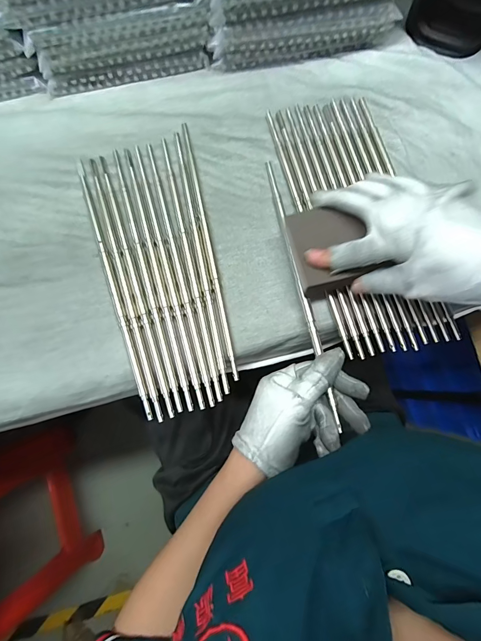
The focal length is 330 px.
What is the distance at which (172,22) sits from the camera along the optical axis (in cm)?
31.0

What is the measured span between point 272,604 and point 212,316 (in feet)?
0.664

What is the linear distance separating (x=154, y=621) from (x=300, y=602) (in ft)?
0.495

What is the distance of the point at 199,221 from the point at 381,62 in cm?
26.8

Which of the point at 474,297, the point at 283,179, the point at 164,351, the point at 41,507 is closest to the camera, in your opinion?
the point at 474,297

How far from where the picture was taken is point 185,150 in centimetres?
34.0

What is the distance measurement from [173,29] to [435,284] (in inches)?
13.09

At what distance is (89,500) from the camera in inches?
39.87

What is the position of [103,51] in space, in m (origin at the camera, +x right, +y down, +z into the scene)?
(-0.134, -0.262, 0.324)

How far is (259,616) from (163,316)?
0.217 metres

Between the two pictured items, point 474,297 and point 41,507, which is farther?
point 41,507

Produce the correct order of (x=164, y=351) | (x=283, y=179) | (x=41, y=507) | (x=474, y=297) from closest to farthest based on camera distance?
(x=474, y=297) < (x=164, y=351) < (x=283, y=179) < (x=41, y=507)

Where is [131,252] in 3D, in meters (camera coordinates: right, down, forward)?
(-0.103, -0.064, 0.313)

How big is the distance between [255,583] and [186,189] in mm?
318

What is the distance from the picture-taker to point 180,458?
424 mm

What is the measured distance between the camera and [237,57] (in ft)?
1.166

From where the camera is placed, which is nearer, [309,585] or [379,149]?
[309,585]

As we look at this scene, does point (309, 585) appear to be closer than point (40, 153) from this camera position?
Yes

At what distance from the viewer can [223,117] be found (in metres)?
0.349

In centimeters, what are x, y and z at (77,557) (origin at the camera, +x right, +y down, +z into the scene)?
(-40.9, 59.8, 83.8)

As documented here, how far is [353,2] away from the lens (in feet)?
1.038

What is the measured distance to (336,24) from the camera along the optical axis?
329 mm

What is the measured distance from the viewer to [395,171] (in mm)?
333
